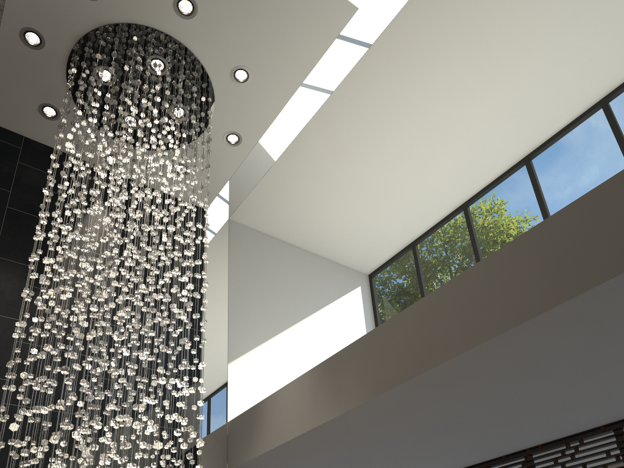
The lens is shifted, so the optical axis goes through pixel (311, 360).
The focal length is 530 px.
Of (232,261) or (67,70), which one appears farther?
(232,261)

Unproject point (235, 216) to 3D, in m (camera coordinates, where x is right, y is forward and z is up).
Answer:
(-0.93, 6.42, 1.76)

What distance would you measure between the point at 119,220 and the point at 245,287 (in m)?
2.53

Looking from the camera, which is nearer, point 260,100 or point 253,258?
point 260,100

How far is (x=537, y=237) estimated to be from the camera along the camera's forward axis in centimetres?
280

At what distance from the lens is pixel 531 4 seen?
437cm

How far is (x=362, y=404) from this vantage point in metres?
3.69

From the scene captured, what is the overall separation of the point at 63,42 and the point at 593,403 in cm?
519

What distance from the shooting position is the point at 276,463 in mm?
4942

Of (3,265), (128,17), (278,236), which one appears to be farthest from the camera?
(278,236)

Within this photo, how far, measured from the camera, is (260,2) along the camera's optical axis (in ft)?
13.8

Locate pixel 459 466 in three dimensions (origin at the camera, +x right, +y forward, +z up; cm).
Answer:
(154, 552, -112)

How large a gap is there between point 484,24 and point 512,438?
11.8ft

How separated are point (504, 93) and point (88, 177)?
13.1ft

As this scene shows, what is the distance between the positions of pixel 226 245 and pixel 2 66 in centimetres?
266

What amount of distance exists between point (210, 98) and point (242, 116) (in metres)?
0.43

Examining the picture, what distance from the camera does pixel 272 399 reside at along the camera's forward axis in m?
4.69

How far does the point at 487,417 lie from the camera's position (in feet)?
13.5

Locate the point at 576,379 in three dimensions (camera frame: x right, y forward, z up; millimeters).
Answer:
(1776, 3533, -133)

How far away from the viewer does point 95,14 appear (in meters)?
4.22

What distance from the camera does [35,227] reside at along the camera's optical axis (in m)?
4.89

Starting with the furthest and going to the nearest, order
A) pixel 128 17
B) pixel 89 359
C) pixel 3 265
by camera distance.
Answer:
pixel 3 265
pixel 128 17
pixel 89 359

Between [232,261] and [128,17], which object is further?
[232,261]
